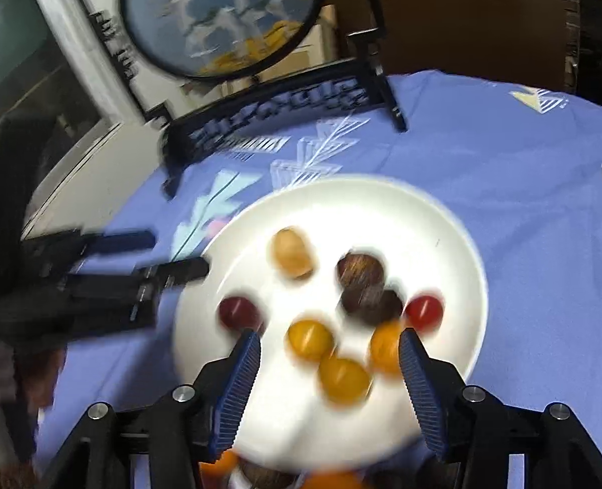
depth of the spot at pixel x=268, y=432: 7.4 in
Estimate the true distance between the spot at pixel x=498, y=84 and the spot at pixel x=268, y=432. 22.7 in
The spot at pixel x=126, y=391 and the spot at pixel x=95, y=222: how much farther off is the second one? 33.4 in
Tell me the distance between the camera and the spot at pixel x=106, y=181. 44.1 in
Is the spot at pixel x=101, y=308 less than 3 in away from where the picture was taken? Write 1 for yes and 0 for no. 0
